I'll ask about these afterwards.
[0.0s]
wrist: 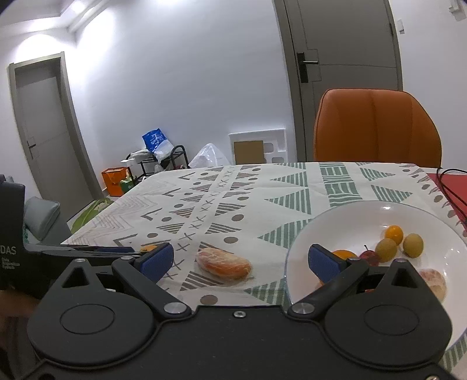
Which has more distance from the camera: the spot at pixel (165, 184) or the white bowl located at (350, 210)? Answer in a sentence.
Depth comparison of the white bowl located at (350, 210) and the spot at pixel (165, 184): the farther is the spot at pixel (165, 184).

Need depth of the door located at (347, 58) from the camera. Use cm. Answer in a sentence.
The camera sees the door located at (347, 58) at a depth of 120.7 cm.

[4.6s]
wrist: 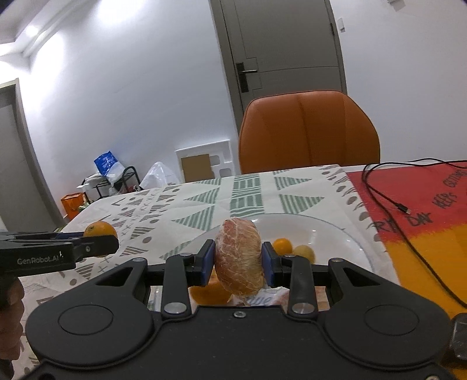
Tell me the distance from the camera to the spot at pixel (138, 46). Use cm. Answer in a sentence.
The depth of the spot at pixel (138, 46) is 136.3 cm.

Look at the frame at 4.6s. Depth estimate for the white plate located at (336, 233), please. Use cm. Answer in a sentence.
In camera coordinates, the white plate located at (336, 233) has a depth of 22.1 cm.

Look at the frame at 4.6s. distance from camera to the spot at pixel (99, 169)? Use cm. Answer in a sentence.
Seen from the camera, the spot at pixel (99, 169) lies at a depth of 165.7 cm.

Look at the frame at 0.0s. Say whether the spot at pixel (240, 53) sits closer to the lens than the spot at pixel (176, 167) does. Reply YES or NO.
YES

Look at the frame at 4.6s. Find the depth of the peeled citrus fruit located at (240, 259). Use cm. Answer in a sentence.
The camera is separated from the peeled citrus fruit located at (240, 259) by 11.9 cm.

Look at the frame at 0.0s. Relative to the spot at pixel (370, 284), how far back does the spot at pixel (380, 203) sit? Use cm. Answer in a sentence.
The distance from the camera to the spot at pixel (380, 203) minus the distance to the spot at pixel (370, 284) comes out to 15.9 cm.

